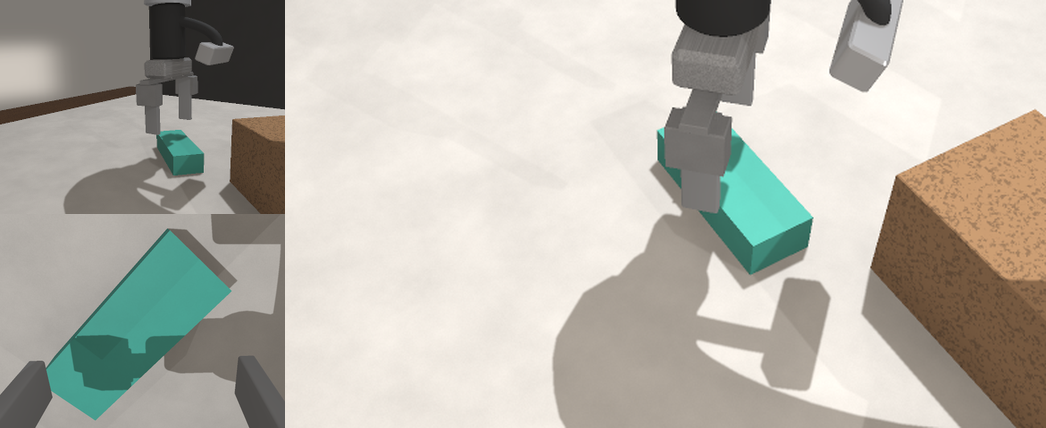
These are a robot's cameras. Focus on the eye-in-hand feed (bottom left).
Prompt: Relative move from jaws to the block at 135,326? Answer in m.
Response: Shift 0.005 m left, 0.014 m up and 0.028 m forward.

